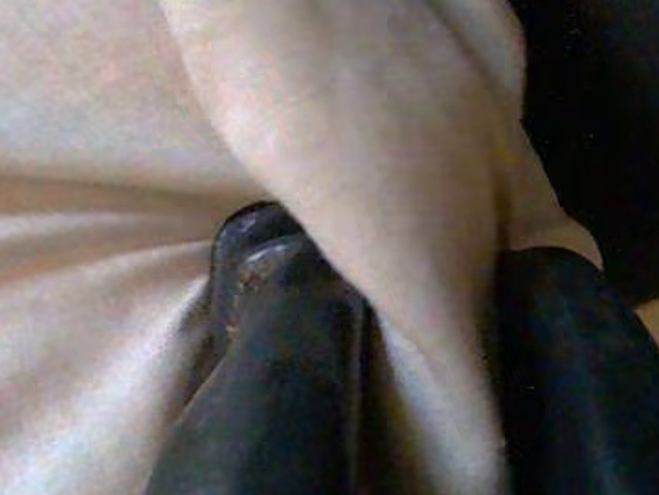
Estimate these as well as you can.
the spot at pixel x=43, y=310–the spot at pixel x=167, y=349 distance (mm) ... 17
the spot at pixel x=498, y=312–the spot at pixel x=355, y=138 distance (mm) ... 22
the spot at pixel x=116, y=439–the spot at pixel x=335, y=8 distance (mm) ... 62
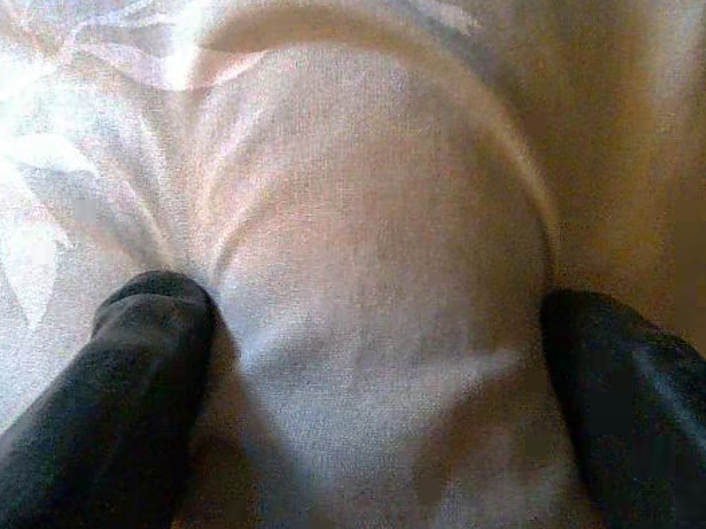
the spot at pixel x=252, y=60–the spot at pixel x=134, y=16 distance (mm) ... 24
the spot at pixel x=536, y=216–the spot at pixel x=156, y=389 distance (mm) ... 61
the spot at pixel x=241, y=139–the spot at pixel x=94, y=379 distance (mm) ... 39
